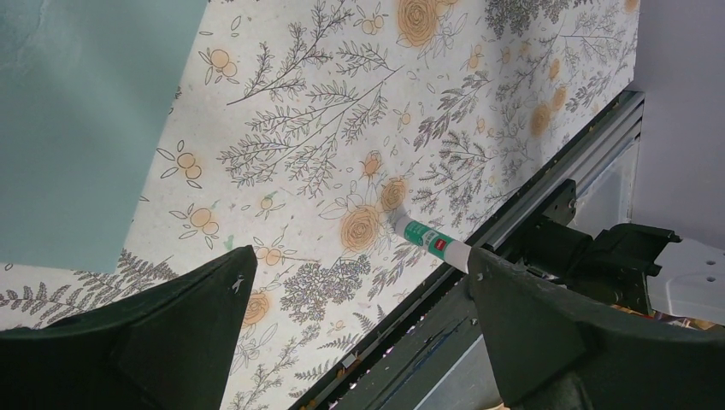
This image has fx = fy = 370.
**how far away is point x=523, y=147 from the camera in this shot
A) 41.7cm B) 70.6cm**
A

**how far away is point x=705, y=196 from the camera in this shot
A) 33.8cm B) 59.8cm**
B

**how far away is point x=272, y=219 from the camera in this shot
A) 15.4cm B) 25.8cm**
B

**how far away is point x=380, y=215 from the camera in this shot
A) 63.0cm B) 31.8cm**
B

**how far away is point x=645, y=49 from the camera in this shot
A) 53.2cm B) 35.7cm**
A

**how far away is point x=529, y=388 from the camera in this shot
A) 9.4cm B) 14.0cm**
A

